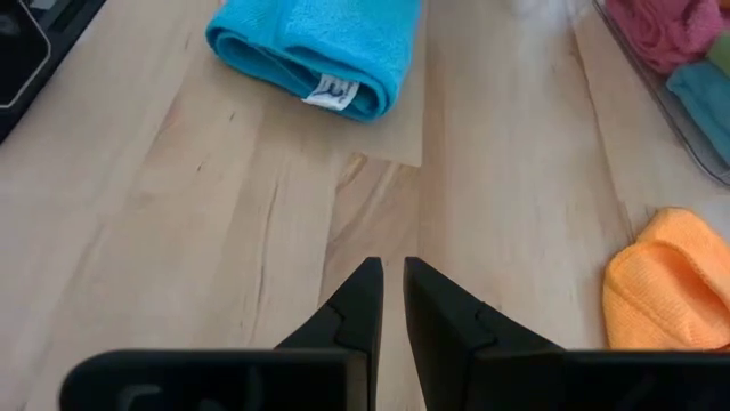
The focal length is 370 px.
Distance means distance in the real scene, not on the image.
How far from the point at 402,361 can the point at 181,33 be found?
0.21 metres

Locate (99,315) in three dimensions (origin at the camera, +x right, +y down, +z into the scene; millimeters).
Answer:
(-100, 41, 140)

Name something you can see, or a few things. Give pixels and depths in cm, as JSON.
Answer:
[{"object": "blue towel", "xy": [314, 46], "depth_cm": 18.9}]

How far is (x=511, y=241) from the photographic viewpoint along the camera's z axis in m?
0.20

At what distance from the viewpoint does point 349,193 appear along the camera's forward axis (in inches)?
7.59

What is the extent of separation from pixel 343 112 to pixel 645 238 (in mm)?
195

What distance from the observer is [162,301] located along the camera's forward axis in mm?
148

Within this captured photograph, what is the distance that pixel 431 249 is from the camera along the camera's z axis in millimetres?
190

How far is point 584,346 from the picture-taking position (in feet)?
0.61

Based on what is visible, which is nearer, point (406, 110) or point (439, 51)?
point (406, 110)

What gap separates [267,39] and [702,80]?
0.33 m

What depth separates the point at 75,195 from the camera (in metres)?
0.16

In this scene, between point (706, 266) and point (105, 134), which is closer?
point (105, 134)

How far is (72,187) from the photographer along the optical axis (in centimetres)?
15.9

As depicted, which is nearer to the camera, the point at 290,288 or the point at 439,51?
the point at 290,288

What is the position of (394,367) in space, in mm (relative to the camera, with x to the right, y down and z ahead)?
(14, 68, 159)

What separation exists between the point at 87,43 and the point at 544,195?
0.891ft

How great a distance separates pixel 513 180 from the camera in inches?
8.90
